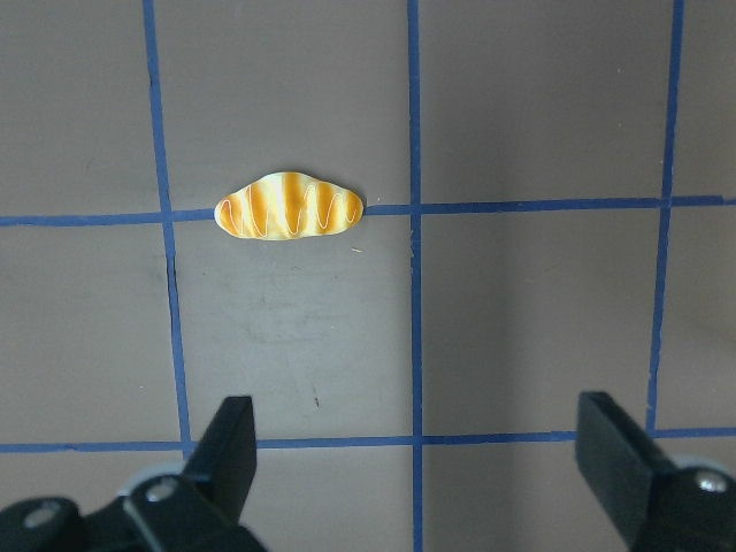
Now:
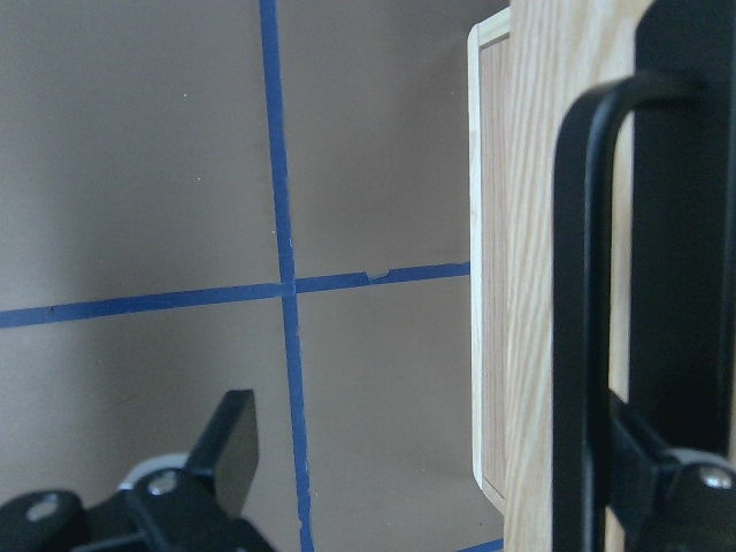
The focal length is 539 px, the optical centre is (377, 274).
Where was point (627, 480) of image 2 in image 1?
on the gripper
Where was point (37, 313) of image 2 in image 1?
[513, 204]
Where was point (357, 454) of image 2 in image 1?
[697, 331]
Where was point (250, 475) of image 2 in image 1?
on the gripper
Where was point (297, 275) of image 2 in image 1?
[673, 193]
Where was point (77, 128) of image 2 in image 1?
[554, 91]
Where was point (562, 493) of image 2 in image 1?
moved
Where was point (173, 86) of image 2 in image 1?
[612, 64]
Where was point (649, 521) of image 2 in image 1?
on the gripper
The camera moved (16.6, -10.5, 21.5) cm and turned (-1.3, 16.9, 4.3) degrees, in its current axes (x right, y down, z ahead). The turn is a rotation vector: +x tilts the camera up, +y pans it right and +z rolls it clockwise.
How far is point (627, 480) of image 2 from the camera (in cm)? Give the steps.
Match in image 1: it moves with the camera, so can't triangulate
Depth: about 11.6 cm
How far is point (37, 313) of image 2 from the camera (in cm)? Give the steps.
Match in image 1: (513, 204)
Lens distortion: small
Without the rotation = (513, 204) rotated by (1.3, -16.9, -4.3) degrees = (346, 190)
Shift in x = 346 - 37 = 309 px
Pixels from centre = 346 - 377 = -31 px
Depth = (focal length * move right - pixels from centre * move ahead) / shift = (539 * 16.6 - (-31) * 21.5) / 309 = (8947.4 - (-666.5)) / 309 = 9613.9 / 309 = 31.1 cm
